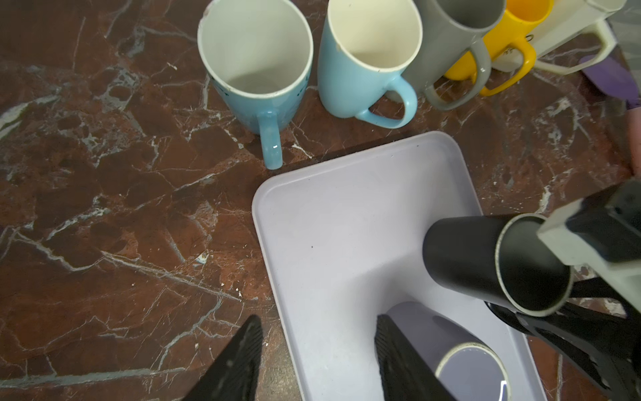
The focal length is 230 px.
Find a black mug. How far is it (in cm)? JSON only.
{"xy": [486, 255], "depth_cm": 19.5}
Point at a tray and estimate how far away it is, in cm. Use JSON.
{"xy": [346, 215], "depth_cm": 26.5}
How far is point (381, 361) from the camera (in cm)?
8.5
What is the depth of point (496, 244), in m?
0.188
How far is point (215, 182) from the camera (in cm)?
24.6
